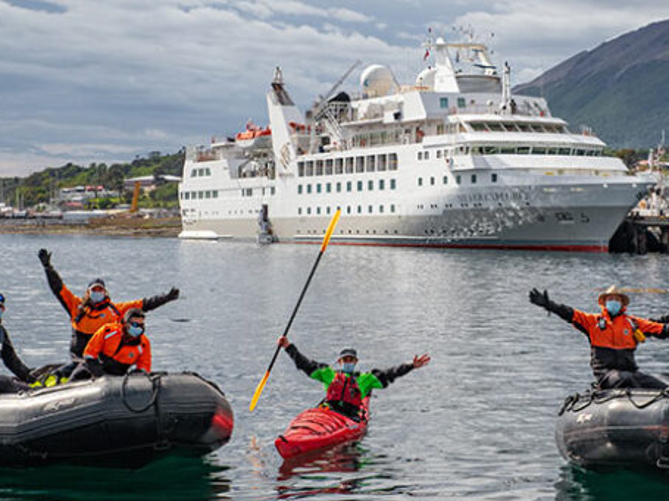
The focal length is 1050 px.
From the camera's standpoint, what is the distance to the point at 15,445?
14.0 meters

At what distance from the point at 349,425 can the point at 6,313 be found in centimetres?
2394

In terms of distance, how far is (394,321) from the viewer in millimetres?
33223

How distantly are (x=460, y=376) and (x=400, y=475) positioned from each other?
821 cm

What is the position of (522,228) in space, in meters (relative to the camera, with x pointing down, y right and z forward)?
(-1.55, 13.30, 73.49)

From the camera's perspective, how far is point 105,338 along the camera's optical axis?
14.6m

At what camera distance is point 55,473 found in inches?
569

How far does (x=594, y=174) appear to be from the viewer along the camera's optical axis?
240 ft

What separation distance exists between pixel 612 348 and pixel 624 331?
0.29 meters

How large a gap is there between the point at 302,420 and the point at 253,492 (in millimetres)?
2363

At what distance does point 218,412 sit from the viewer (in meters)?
14.3

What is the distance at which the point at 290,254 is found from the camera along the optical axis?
77.8 m

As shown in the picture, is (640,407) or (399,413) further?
(399,413)

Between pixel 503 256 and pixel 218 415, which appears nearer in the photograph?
pixel 218 415

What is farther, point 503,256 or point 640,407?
point 503,256

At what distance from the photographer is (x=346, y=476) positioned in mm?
14337

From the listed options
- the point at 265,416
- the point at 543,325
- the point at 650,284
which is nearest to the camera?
the point at 265,416

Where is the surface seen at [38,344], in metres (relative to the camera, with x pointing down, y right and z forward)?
(2.52, -7.96, 28.91)

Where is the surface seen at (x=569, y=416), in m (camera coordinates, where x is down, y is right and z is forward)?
(2.19, 3.11, 13.82)

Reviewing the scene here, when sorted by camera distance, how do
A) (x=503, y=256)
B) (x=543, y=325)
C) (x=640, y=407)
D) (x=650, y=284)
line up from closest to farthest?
(x=640, y=407), (x=543, y=325), (x=650, y=284), (x=503, y=256)

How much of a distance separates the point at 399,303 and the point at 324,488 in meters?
25.3

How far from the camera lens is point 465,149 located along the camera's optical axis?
244 feet

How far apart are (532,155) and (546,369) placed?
5226 centimetres
